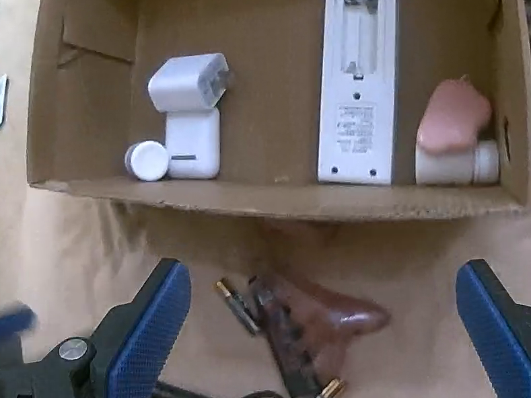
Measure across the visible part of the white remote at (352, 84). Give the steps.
Actual span ≈ 4.4 cm
Endpoints: (321, 84), (396, 85)
Apparent span = √((396 - 321)² + (85 - 84)²) = 75 px
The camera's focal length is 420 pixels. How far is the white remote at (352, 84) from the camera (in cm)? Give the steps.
Depth = focal length × actual span / apparent span = 420 × 4.4 / 75 = 24.6 cm
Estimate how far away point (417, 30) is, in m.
0.248
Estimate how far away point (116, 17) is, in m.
0.290
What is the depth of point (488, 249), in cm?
21.8
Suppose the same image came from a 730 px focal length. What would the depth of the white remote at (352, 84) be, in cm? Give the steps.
Depth = focal length × actual span / apparent span = 730 × 4.4 / 75 = 42.8 cm
